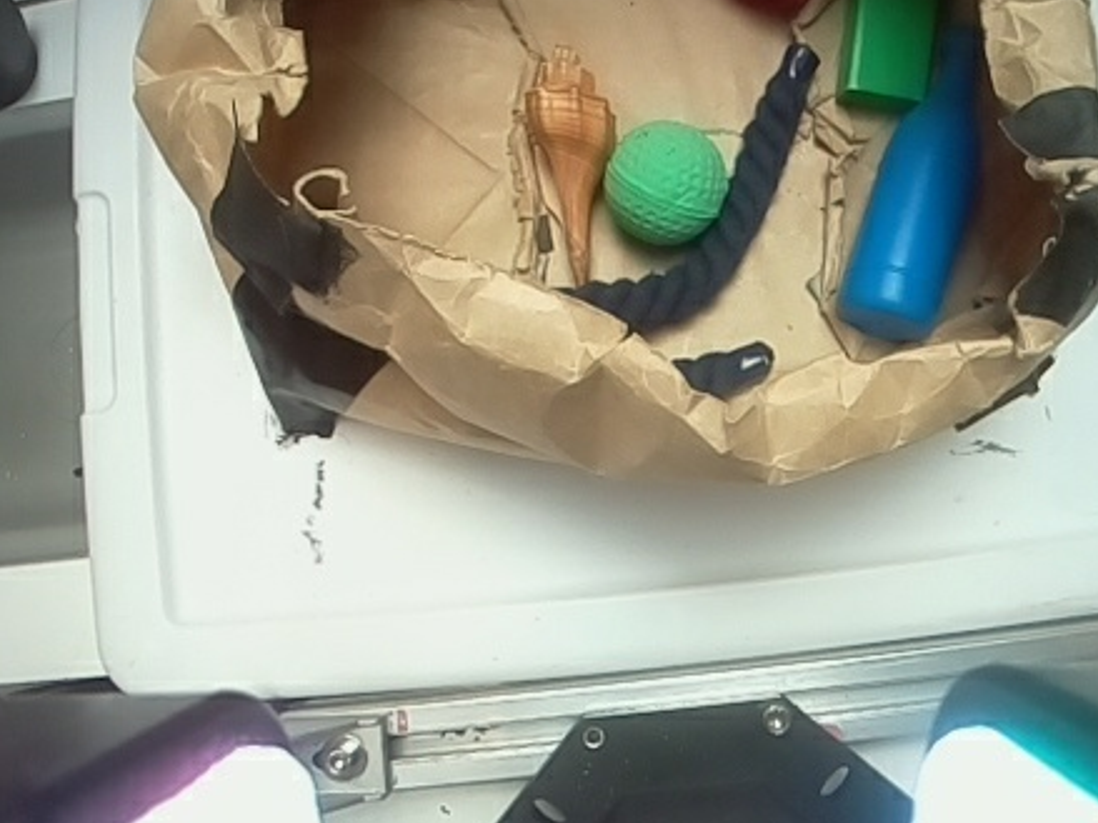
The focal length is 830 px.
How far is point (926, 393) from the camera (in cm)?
18.5
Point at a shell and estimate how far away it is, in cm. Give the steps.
Location: (561, 133)
Edges: (543, 172), (611, 149)
Span in pixels = √((611 - 543)² + (172 - 149)²) = 72 px
True span ≈ 2.4 cm
Depth = focal length · true span / span in pixels = 830 · 2.4 / 72 = 27.7 cm
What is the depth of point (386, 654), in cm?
28.5
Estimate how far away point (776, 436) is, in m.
0.178
